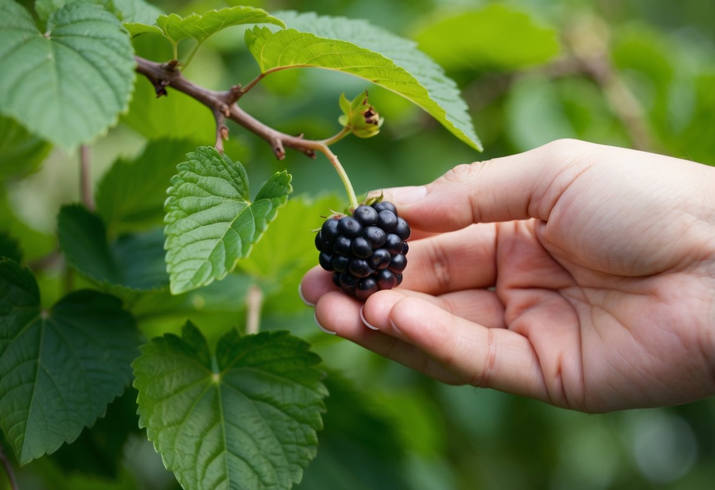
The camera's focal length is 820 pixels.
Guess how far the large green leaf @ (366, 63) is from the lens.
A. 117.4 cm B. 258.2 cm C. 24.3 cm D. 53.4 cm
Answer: C
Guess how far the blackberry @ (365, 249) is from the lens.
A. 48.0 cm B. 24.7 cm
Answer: B
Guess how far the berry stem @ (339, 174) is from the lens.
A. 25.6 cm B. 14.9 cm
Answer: A
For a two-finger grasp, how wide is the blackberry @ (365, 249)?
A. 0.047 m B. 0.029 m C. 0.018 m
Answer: B
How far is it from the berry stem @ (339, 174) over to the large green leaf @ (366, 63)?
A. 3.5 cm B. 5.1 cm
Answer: A
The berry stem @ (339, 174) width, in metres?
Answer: 0.003 m
